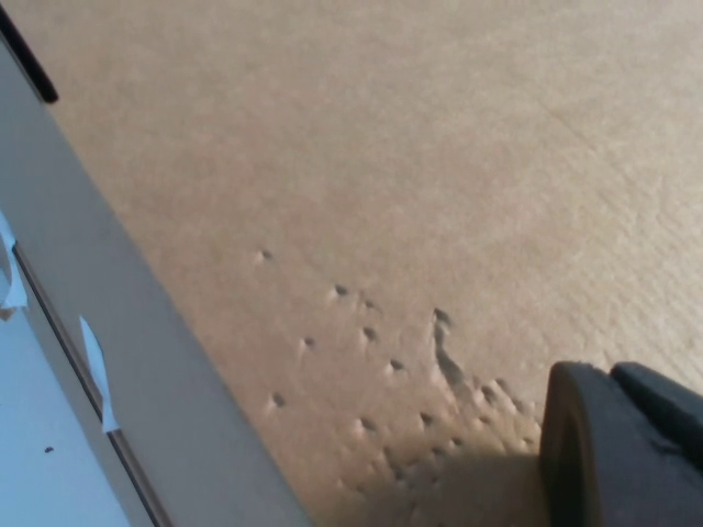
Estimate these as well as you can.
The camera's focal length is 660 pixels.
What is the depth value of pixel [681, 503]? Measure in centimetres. 7.4cm.
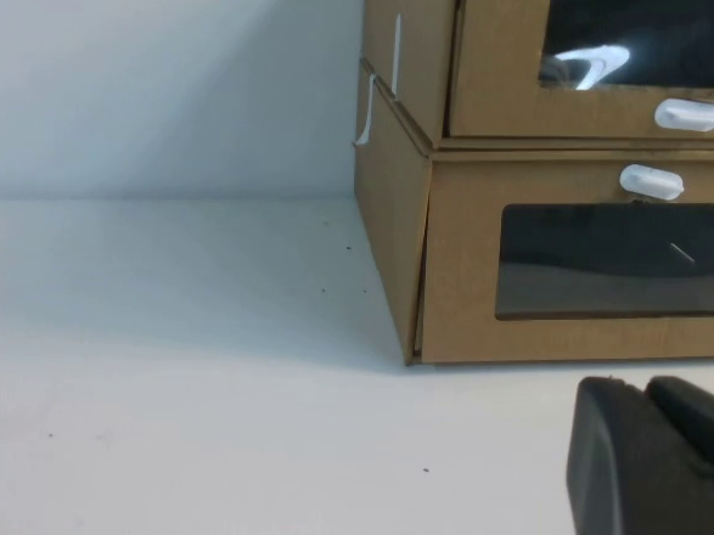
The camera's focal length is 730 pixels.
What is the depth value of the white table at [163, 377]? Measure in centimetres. 44.3cm.
